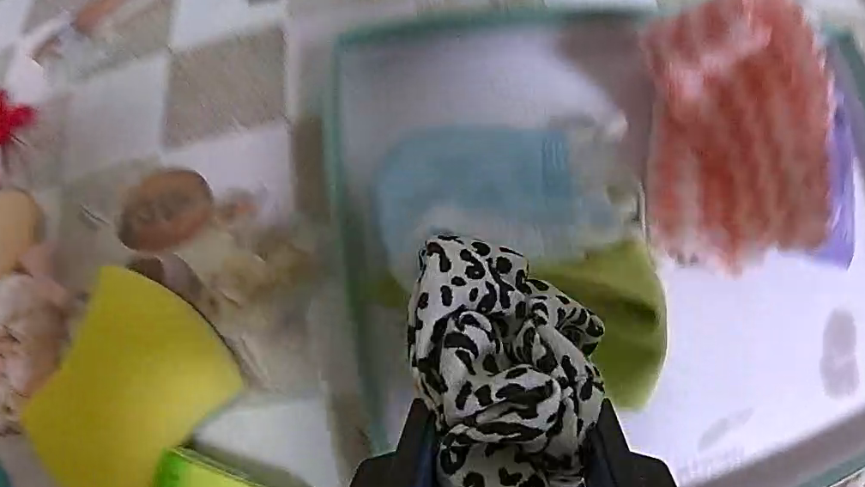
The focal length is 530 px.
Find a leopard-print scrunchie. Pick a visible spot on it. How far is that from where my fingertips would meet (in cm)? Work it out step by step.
Where the fingertips would meet: pixel (505, 416), depth ≈ 13.1 cm
Leopard-print scrunchie: pixel (501, 346), depth ≈ 11.8 cm
Forward = object depth − fingertip depth = 11.8 − 13.1 = -1.3 cm
Right of the fingertips ≈ -0.1 cm
Down from the fingertips ≈ -2.0 cm
Straight-line distance = √(forward² + right² + down²) = √((-1.3)² + (-0.1)² + (-2.0)²) = 2.4 cm
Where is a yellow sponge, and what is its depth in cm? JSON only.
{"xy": [144, 373], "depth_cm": 16.0}
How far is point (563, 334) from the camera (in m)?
0.13
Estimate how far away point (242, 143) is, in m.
0.21
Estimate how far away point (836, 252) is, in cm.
22.8
